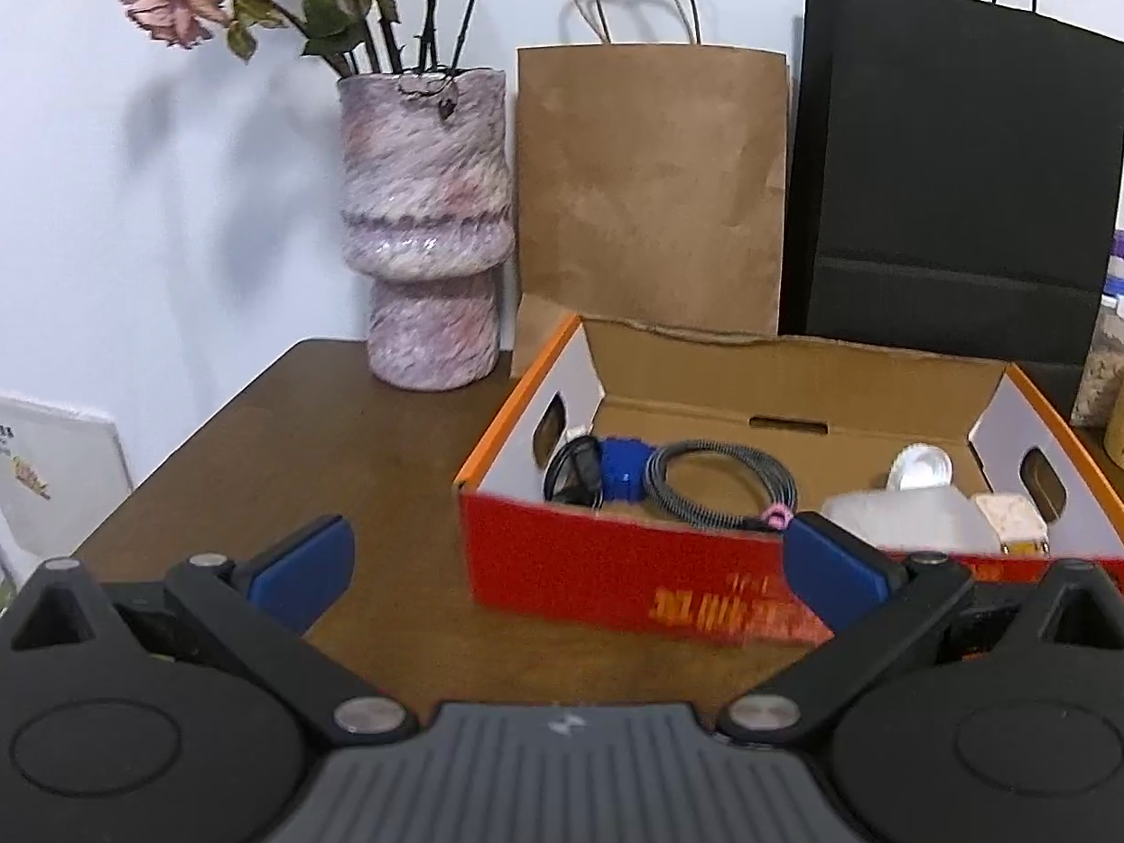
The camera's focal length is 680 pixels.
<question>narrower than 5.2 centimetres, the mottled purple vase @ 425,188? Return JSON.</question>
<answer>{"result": false}</answer>
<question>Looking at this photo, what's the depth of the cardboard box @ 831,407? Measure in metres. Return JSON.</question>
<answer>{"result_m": 0.47}</answer>
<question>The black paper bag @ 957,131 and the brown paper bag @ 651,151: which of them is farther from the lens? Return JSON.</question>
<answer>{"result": "brown paper bag"}</answer>
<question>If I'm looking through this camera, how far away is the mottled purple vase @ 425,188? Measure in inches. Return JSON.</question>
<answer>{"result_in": 18}</answer>
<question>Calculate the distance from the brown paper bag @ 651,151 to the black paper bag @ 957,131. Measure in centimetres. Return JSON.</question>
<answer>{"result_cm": 23}</answer>
